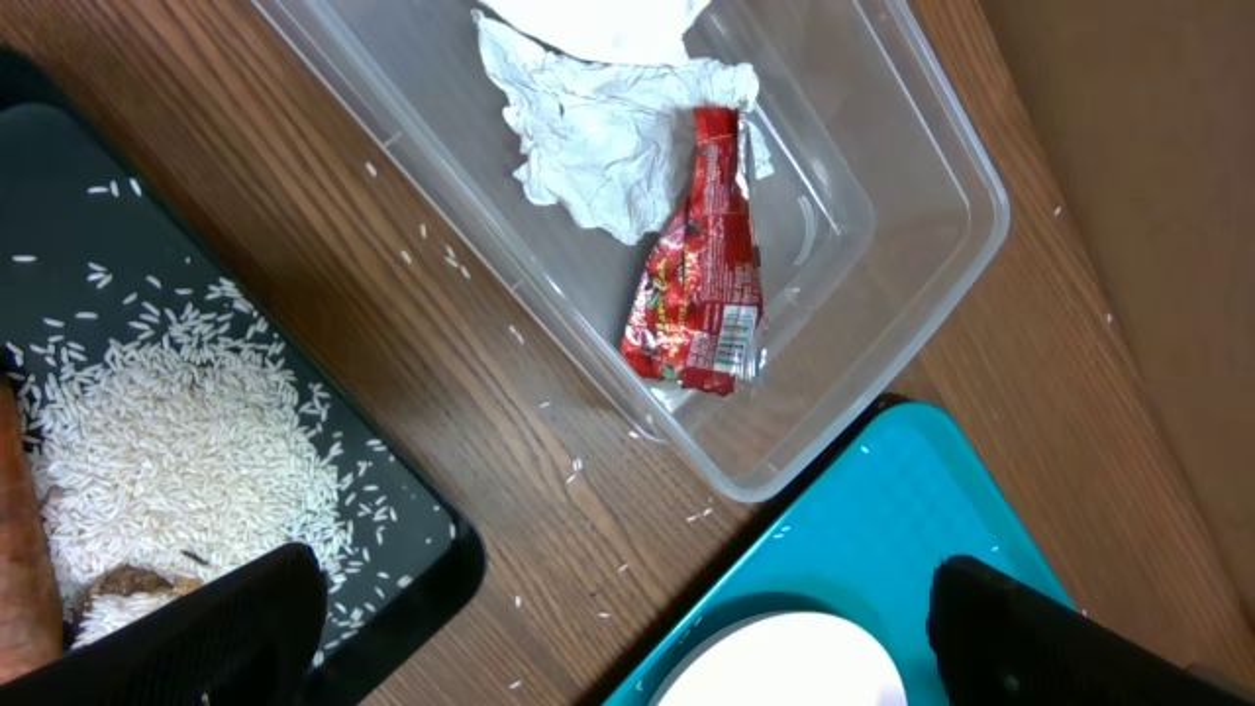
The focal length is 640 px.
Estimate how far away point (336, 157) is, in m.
0.277
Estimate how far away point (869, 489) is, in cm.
39.1
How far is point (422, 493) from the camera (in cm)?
29.9
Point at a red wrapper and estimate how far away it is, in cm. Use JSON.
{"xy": [695, 320], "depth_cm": 31.4}
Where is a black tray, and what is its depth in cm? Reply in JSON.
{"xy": [71, 226], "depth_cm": 24.4}
